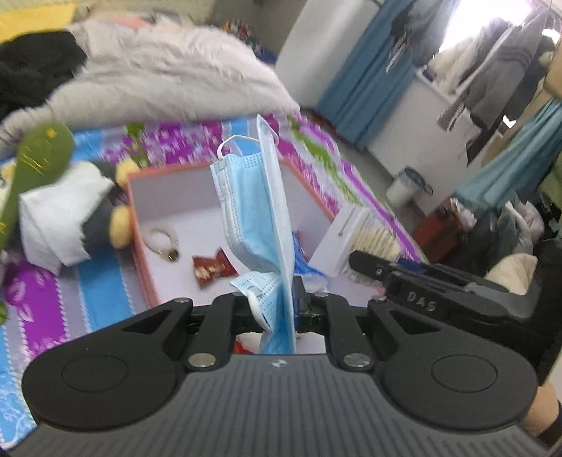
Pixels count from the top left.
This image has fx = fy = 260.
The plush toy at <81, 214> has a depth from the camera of 0.269 m.
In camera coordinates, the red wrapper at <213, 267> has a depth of 0.397 m.
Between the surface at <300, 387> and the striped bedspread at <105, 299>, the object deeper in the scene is the striped bedspread at <105, 299>.
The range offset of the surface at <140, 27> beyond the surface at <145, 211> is 0.343 m.
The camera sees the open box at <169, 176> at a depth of 0.378 m.
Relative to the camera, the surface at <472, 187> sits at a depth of 0.929 m.
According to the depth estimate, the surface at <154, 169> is 0.357 m from the camera.
